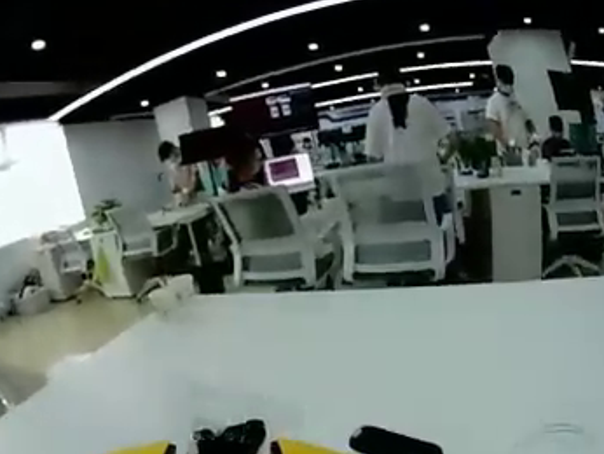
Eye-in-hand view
Say which is more distant from the camera: the point at (41,264) or the point at (266,266).
point at (41,264)
Now find how far the point at (266,266) is from the point at (402,182). Give it in metres. A rough figure will do. Number only.
0.8
Is it more than 1.7 meters from the camera to the point at (187,271)?
Yes
